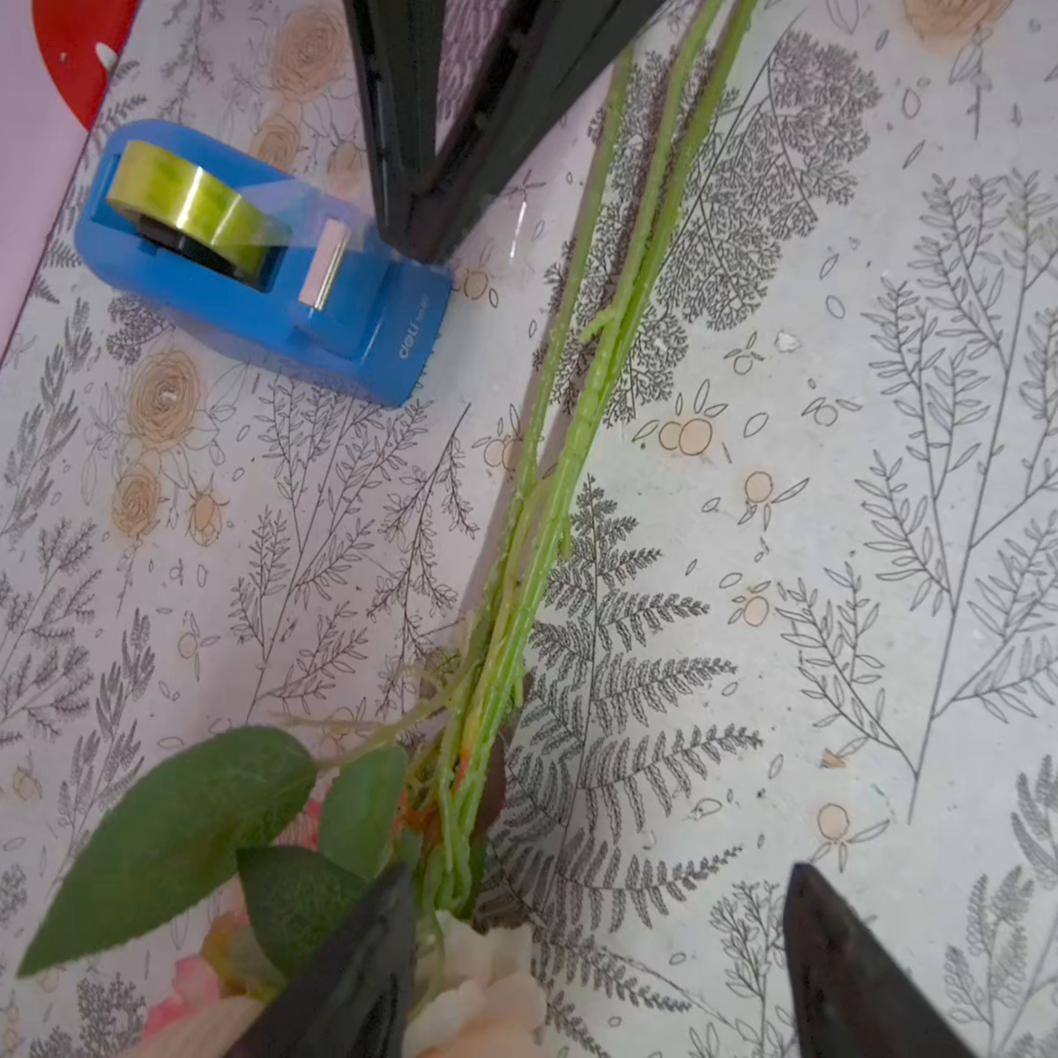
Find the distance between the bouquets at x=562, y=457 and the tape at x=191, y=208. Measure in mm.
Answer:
That's roughly 130 millimetres.
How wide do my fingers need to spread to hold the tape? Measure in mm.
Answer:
It's about 25 millimetres across.
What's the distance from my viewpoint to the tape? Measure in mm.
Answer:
175 millimetres from the camera.
